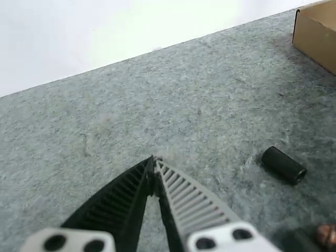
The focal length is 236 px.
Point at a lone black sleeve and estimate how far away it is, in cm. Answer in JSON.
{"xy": [283, 164], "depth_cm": 20.0}
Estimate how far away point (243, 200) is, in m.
0.199
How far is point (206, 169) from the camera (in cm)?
22.8
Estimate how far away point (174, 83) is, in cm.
35.0
